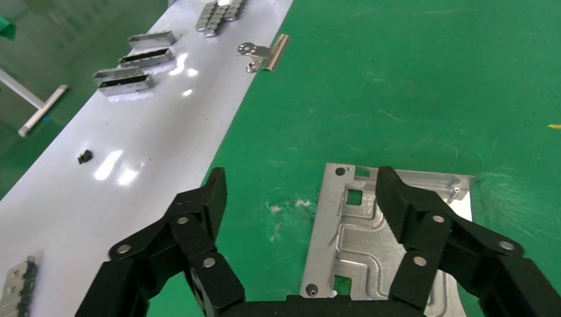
**Is the plate located at <370, 244> set back farther from the camera than point <352, 31>? Answer yes or no.**
No

**From this vantage point, how far off is point <345, 174>?**
24.6 cm

**What depth would a depth sensor at the camera report for point <157, 45>?**
74.8 cm

**Distance from camera to point <120, 150> minus distance to point <169, 191>: what is it?**
7.9 cm

